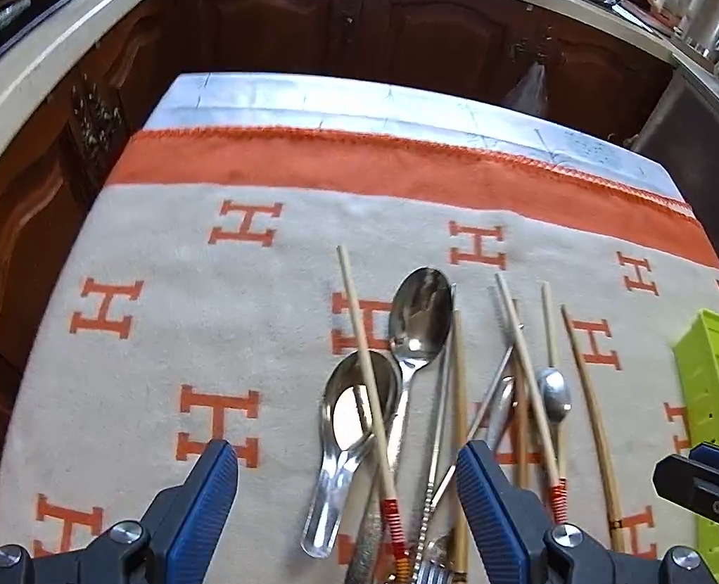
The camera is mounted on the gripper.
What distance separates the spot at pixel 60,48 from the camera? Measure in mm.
306
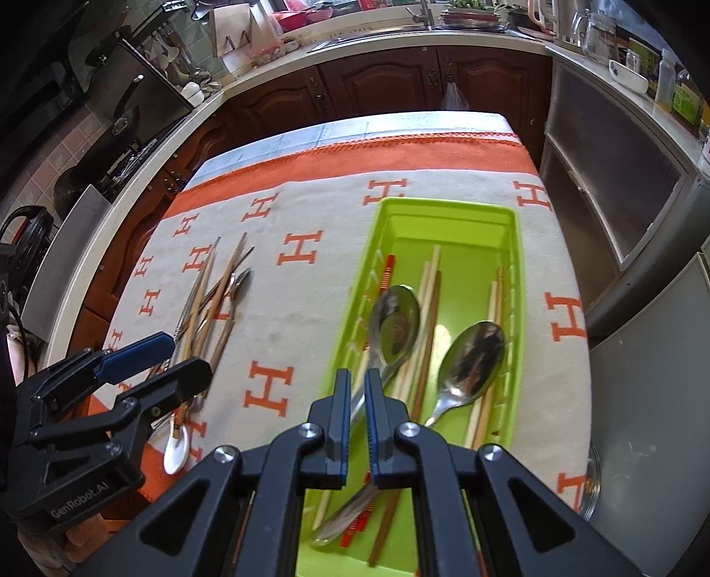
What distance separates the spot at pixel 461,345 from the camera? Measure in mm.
173
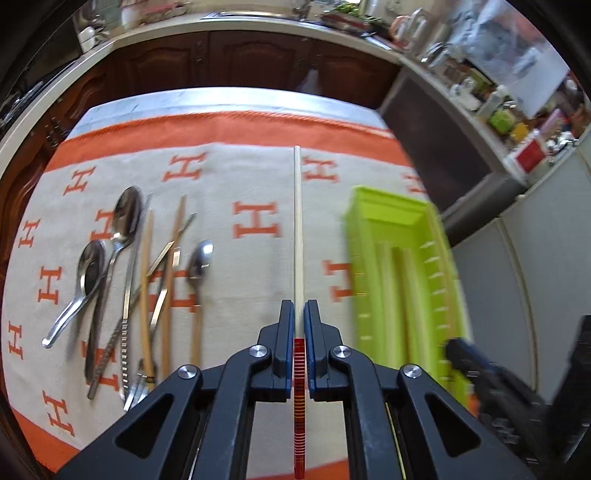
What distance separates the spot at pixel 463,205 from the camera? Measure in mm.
520
